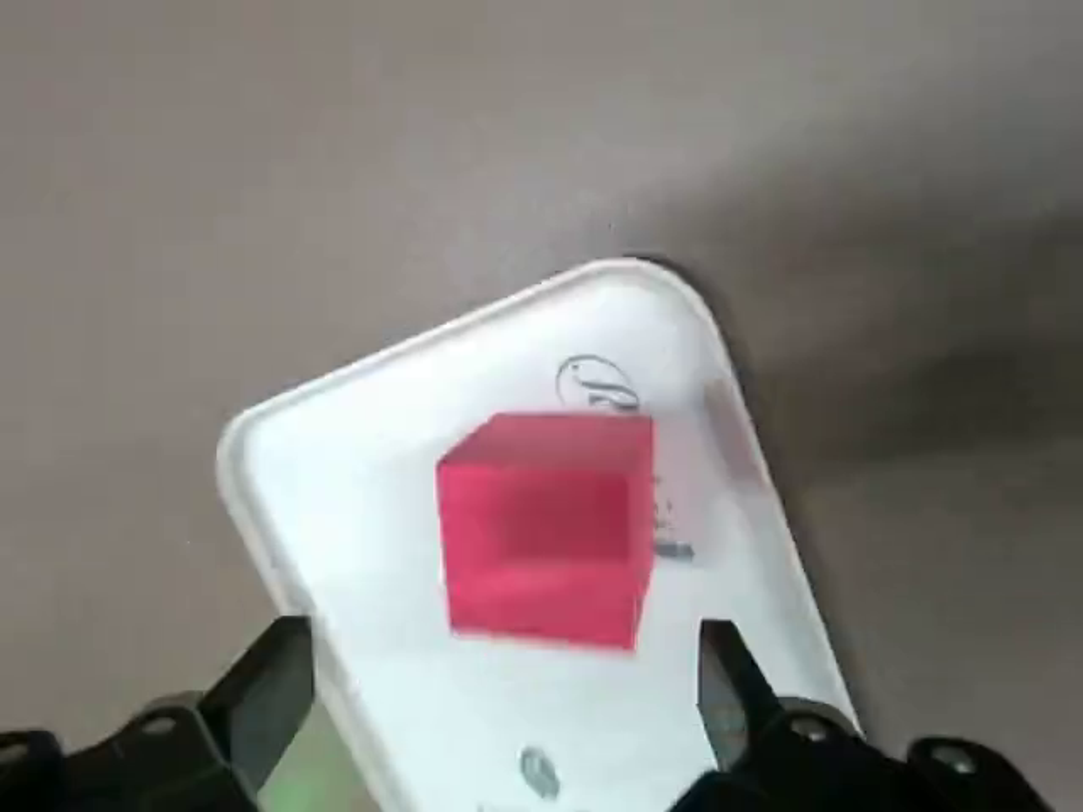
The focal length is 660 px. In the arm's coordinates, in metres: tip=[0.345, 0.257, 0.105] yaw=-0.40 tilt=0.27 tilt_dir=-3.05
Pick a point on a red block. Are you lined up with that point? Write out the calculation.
Red block: pixel (547, 494)
Going straight down, the gripper lands at: (557, 541)
Error right in the image ≈ -0.003 m
Error up in the image ≈ 0.015 m
Image right, in the arm's axes = (cos(yaw), sin(yaw)) = (cos(-0.40), sin(-0.40)) = (0.921, -0.389)
Image up, in the arm's axes = (-sin(yaw), cos(yaw)) = (0.389, 0.921)
Move = error right × image right + error up × image up = -0.003 × (0.921, -0.389) + 0.015 × (0.389, 0.921) = (0.003, 0.015) m
Goal = tip + move = (0.345, 0.257) + (0.003, 0.015) = (0.348, 0.272) m
Length of the move = √(0.003² + 0.015²) = 0.015 m
Lined up (within 0.02 m)? 0.015 < 0.02, so yes
